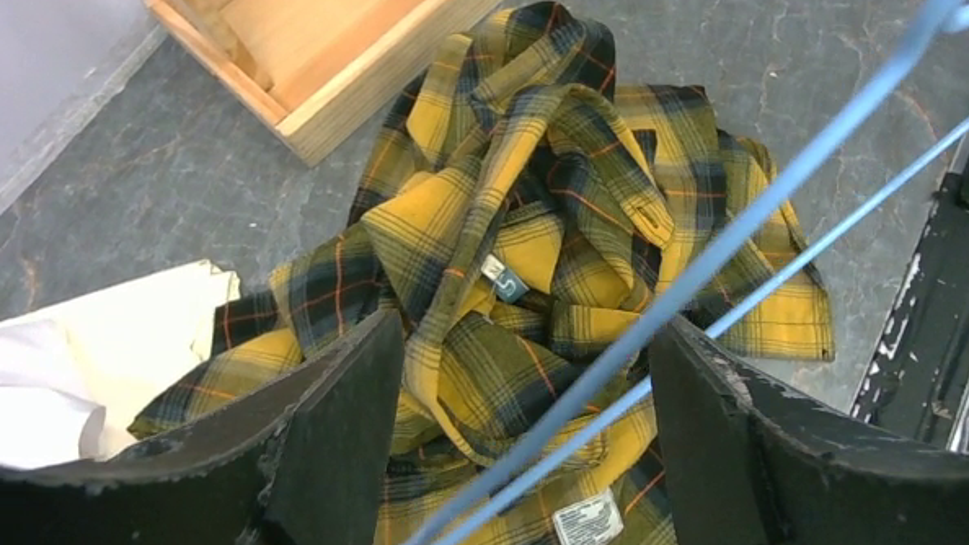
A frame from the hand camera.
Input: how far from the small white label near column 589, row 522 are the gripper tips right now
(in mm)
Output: 278 millimeters
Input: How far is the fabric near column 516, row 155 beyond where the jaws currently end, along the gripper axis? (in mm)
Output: 156 millimeters
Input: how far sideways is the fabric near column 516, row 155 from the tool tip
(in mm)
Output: 4 millimeters left
